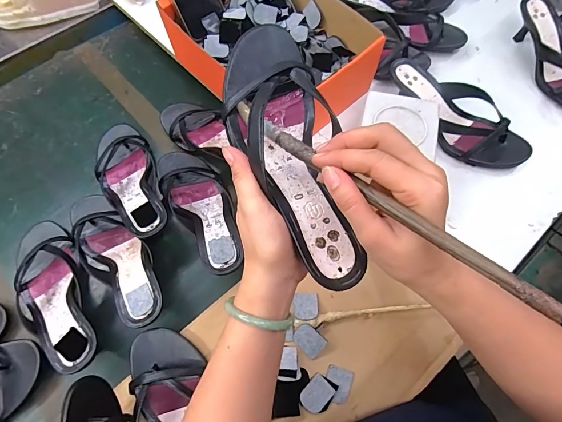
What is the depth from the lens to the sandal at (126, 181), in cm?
54.8
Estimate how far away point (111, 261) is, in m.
0.471
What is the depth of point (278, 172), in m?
0.276
